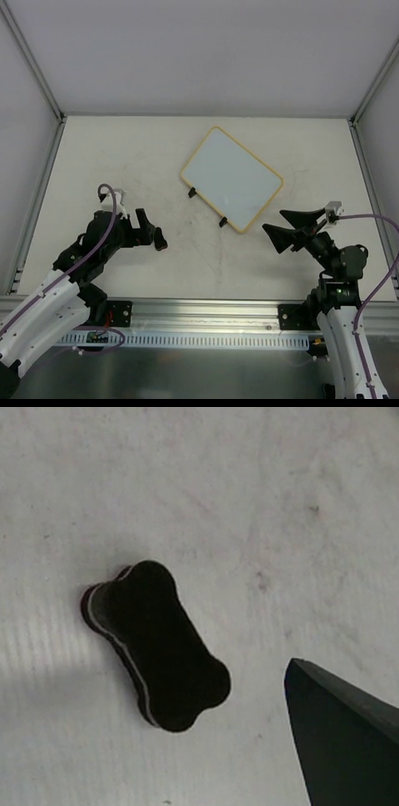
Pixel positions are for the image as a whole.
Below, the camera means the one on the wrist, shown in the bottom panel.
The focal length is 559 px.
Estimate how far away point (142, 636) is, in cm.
22.8
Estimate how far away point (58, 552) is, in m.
0.243
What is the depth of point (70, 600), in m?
0.243
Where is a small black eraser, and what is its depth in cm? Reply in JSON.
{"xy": [156, 643], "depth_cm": 23.0}
